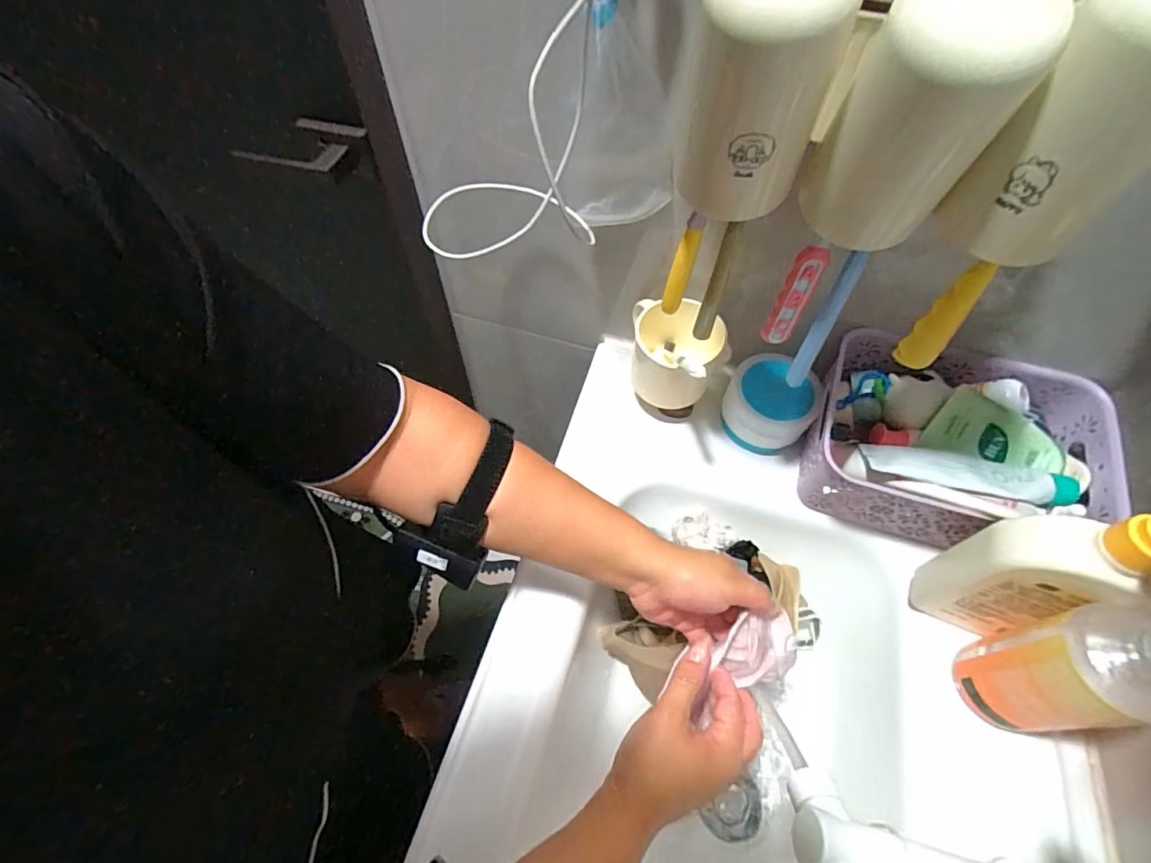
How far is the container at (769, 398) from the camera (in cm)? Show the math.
Edges: (721, 403), (821, 403)
Actual span: about 10.4 cm
Span in the image = 821 - 721 = 100 px
Focal length: about 510 px
Distance = focal length * actual span / span in the image = 510 * 10.4 / 100 = 53.0 cm
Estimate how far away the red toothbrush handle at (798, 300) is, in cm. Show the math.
Edges: (819, 245), (768, 343)
Actual span: about 7.3 cm
Span in the image = sqrt((819 - 768)^2 + (343 - 245)^2) = 110 px
Distance = focal length * actual span / span in the image = 510 * 7.3 / 110 = 33.8 cm
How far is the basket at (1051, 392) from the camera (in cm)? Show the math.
Edges: (804, 440), (1131, 513)
Actual span: about 31.8 cm
Span in the image = sqrt((1131 - 804)^2 + (513 - 440)^2) = 335 px
Distance = focal length * actual span / span in the image = 510 * 31.8 / 335 = 48.4 cm
